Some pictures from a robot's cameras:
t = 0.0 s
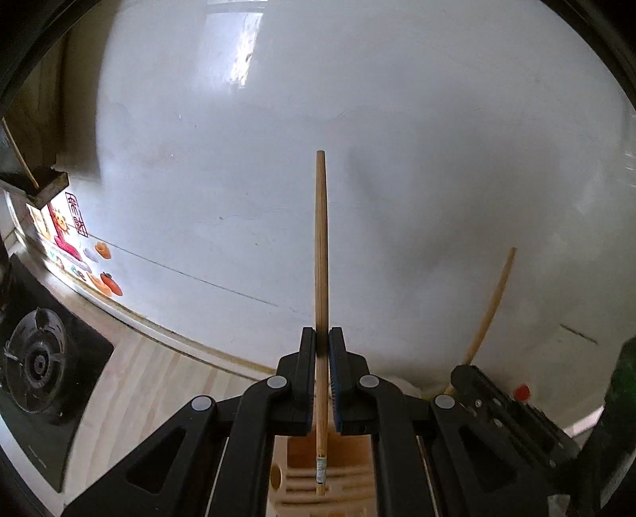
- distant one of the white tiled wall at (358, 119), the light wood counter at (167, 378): The light wood counter.
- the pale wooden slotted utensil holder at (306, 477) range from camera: 5.9 inches.
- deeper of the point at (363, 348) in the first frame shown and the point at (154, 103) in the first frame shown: The point at (363, 348) in the first frame shown.
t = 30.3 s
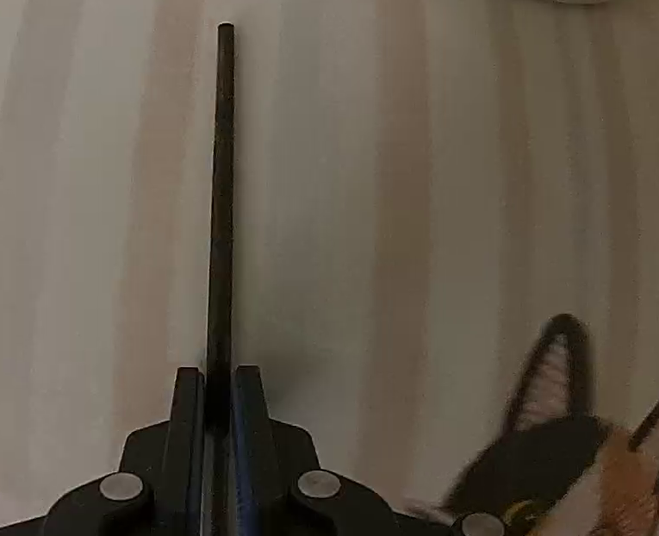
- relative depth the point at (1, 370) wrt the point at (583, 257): -1.6 inches.
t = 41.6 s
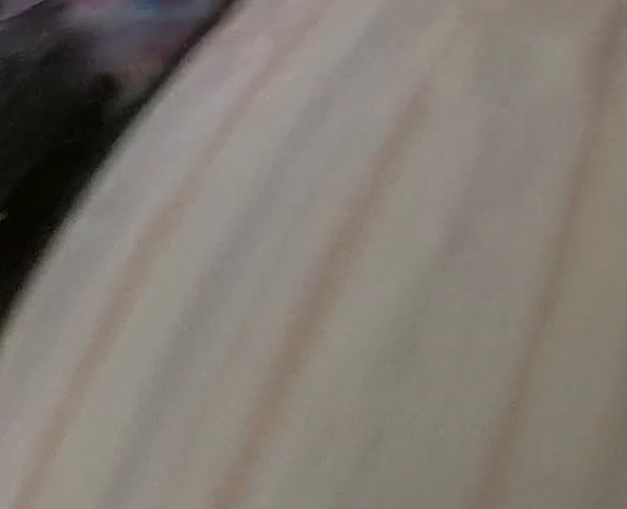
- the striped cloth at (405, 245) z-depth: 8.6 inches.
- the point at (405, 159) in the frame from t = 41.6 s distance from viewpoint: 9.5 inches.
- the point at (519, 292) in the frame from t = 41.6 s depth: 7.9 inches.
